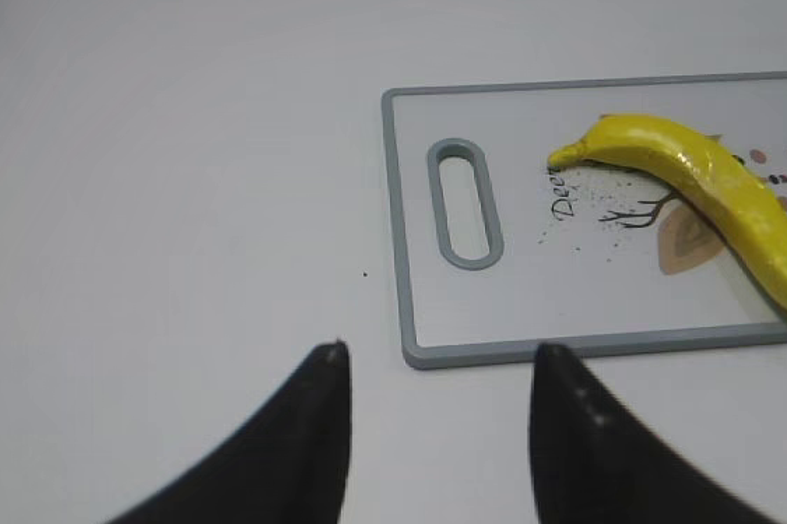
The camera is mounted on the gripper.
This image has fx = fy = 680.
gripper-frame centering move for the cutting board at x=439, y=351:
right 0.2 cm / down 13.3 cm
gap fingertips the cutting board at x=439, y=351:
26.4 cm
